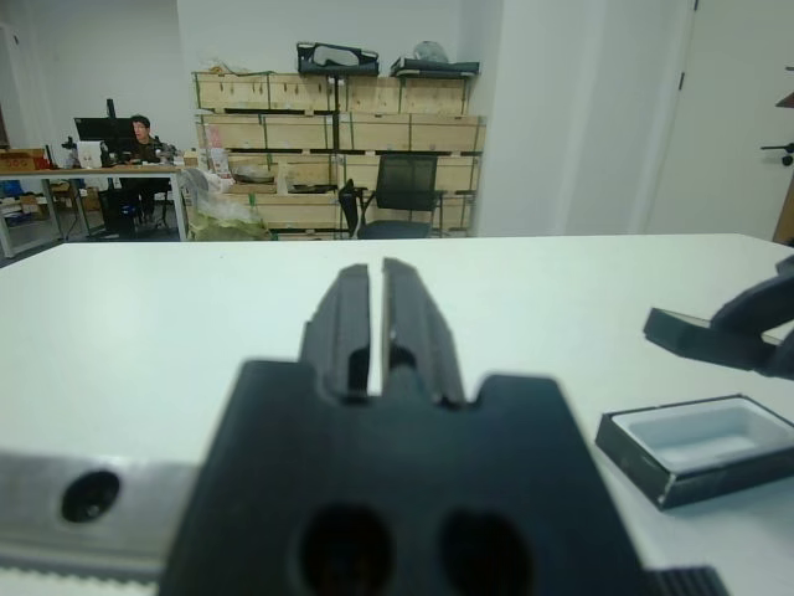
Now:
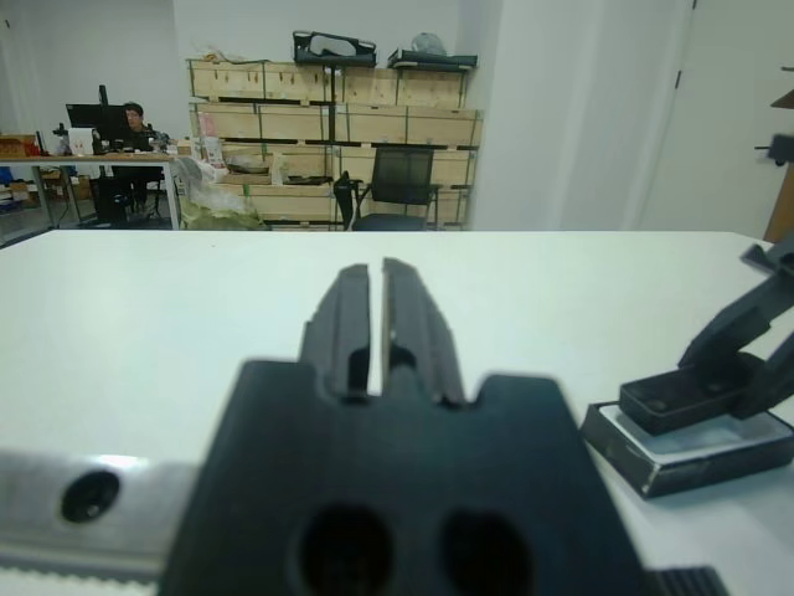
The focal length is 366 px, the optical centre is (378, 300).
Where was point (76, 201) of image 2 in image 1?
[85, 213]
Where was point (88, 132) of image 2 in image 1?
[96, 145]
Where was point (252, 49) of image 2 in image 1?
[256, 60]
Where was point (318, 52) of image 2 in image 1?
[321, 63]
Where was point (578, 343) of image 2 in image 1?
[589, 350]
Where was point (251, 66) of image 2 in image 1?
[255, 77]
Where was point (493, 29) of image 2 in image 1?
[494, 35]
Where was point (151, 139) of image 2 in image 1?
[159, 151]
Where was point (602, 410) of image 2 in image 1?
[615, 419]
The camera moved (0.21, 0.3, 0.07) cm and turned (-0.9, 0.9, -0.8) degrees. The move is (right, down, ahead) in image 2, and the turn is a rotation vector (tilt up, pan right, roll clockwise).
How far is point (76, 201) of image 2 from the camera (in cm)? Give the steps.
Same point in image 1: (85, 213)
Lens distortion: small
Corrected for the turn = (85, 213) rotated by (0.9, -0.9, 0.8) degrees = (76, 202)
Shift in y = 202 − 201 = 1 px, too small to triangulate
Depth ≈ 301.1 cm
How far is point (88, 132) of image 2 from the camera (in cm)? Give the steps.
Same point in image 1: (96, 145)
Lens distortion: small
Corrected for the turn = (96, 145) rotated by (0.9, -0.9, 0.8) degrees = (87, 132)
Shift in x = 87 − 88 = -1 px, too small to triangulate
Depth ≈ 243.5 cm
